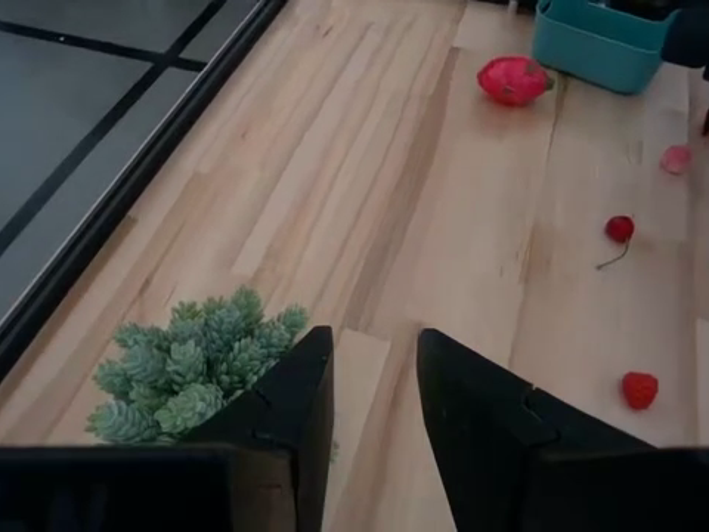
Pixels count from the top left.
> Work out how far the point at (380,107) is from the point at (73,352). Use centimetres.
40.9 centimetres
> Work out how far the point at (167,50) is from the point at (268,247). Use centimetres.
206.5 centimetres
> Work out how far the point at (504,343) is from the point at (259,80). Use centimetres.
42.8 centimetres
